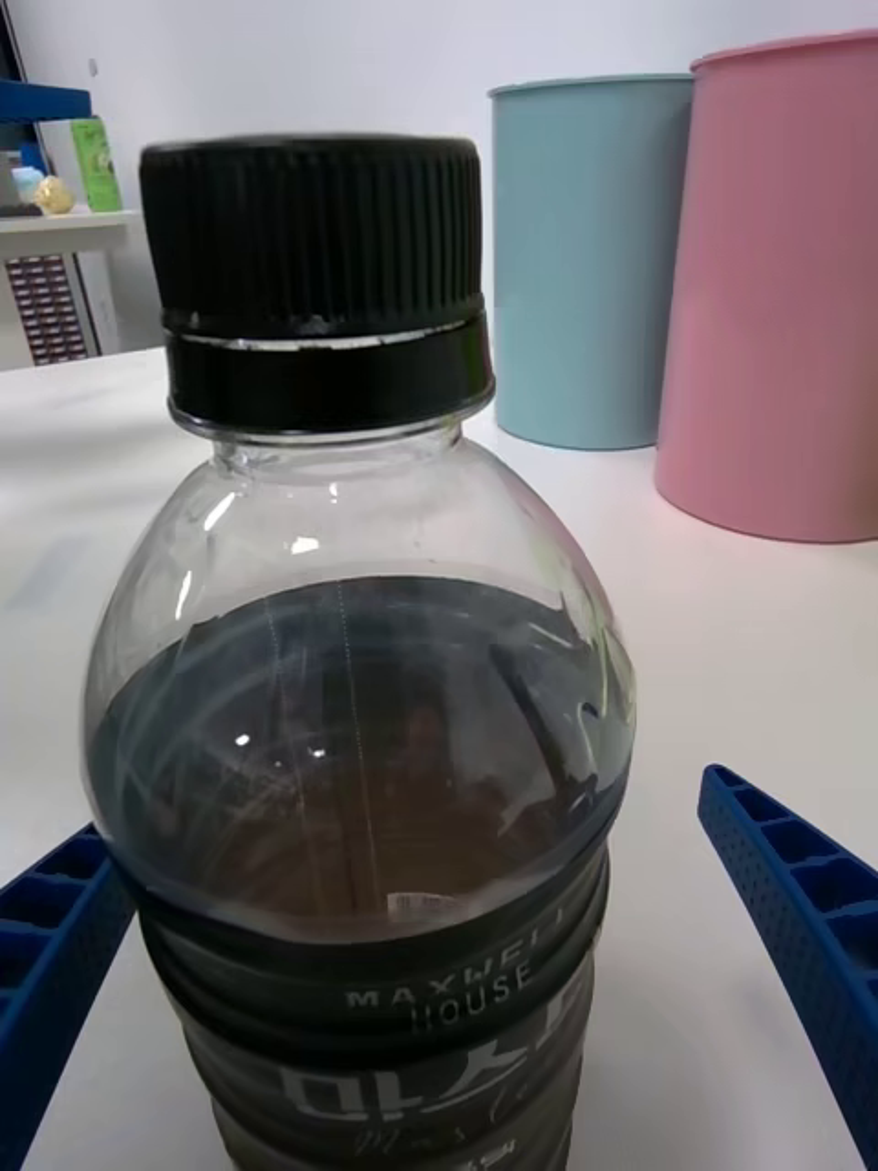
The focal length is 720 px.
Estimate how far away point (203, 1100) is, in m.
0.162
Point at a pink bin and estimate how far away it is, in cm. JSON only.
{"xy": [772, 368], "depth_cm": 35.9}
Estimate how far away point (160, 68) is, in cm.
144.6
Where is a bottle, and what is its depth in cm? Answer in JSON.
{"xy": [361, 758], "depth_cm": 8.1}
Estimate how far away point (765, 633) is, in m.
0.319
